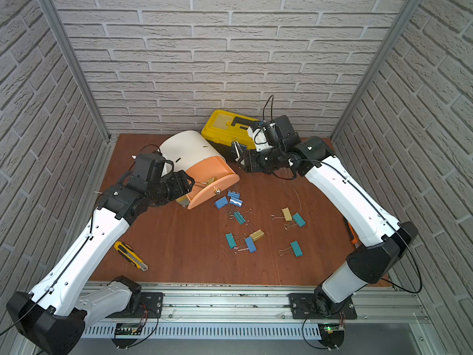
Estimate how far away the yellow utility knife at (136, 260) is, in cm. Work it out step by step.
Opposite edges: (125, 249), (146, 271)
Real size ≈ 10.8 cm
Size in pixels = √((146 - 125)² + (271 - 249)²) = 30 px
Focal length ≈ 240 px
Depth = focal length × real size / size in pixels = 240 × 10.8 / 30 = 86.4 cm
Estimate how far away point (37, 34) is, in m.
0.76
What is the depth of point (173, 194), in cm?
63.8
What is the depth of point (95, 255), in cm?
43.4
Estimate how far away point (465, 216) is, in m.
0.62
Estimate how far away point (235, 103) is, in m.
1.12
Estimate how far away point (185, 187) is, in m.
0.64
